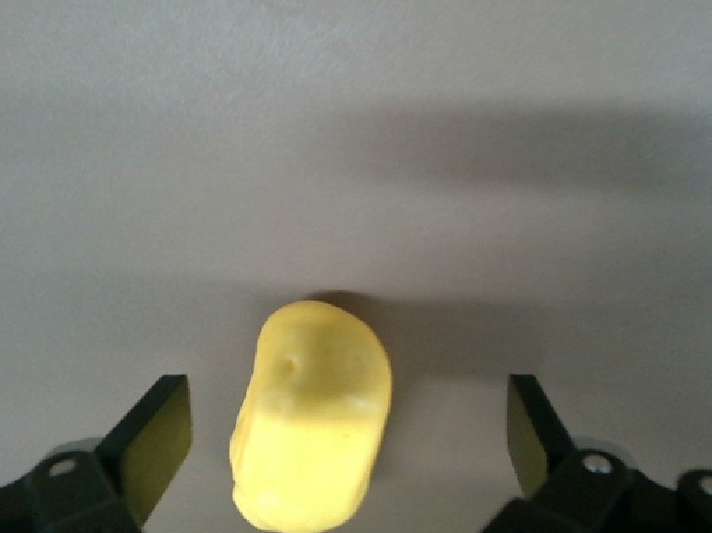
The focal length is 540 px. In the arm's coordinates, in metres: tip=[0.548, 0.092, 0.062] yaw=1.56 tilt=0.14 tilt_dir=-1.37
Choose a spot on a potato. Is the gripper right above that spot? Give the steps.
Potato: at (313, 415)
Spot straight below the gripper: (364, 375)
Offset right in the image ≈ -0.016 m
Offset up in the image ≈ -0.010 m
Image right, in the arm's axes = (cos(yaw), sin(yaw)) = (cos(1.56), sin(1.56)) = (0.011, 1.000)
Image up, in the arm's axes = (-sin(yaw), cos(yaw)) = (-1.000, 0.011)
Move = offset right × image right + offset up × image up = -0.016 × (0.011, 1.000) + (-0.010) × (-1.000, 0.011) = (0.010, -0.016) m
Goal = tip + move = (0.548, 0.092) + (0.010, -0.016) = (0.558, 0.076) m
Distance to move = √(0.010² + (-0.016)²) = 0.019 m
Lined up (within 0.02 m)? 0.019 < 0.02, so yes
